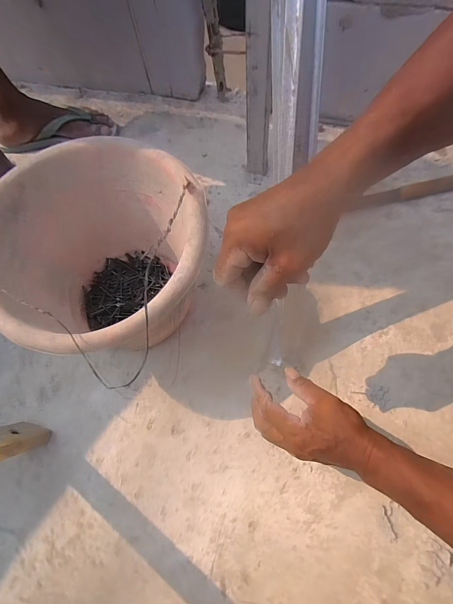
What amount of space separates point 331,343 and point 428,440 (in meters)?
0.187

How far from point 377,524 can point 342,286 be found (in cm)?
34.8

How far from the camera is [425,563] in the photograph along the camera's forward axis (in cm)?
34.5

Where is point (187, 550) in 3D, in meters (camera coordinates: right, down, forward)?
(-0.050, 0.321, 0.375)

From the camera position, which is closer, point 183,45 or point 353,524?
point 353,524

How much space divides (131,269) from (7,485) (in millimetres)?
366

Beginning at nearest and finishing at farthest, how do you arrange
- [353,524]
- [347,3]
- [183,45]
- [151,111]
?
[353,524] → [347,3] → [183,45] → [151,111]

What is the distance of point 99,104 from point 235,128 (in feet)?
1.176

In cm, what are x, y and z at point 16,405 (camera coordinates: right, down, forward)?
(-32.6, 16.5, 48.4)

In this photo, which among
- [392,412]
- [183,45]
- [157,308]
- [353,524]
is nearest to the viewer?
[157,308]

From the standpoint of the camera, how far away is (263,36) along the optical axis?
0.463 m

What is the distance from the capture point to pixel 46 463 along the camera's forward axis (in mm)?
436

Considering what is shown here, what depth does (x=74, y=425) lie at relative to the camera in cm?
46.1

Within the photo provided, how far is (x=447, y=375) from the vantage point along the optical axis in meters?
0.455

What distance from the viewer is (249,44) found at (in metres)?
0.477

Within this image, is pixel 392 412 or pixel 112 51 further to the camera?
pixel 112 51

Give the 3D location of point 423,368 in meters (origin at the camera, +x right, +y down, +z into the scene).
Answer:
(0.303, 0.104, 0.461)

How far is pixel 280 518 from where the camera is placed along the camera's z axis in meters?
0.384

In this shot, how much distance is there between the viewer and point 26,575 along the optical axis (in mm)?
374

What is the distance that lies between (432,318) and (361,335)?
0.119 meters

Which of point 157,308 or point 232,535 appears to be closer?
point 157,308

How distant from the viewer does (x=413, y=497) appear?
0.260m

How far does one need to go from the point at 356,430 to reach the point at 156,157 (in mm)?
397
